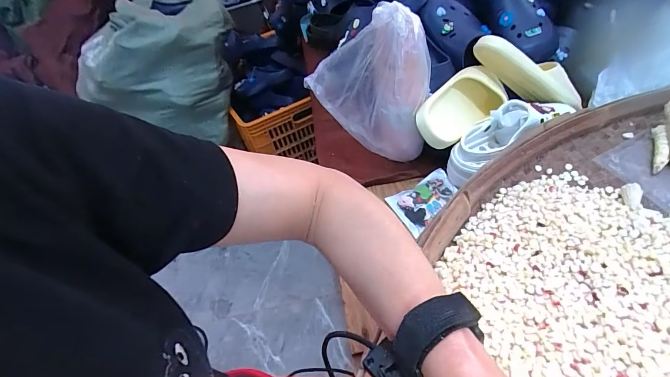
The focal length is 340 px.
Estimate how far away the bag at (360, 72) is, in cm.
54.7
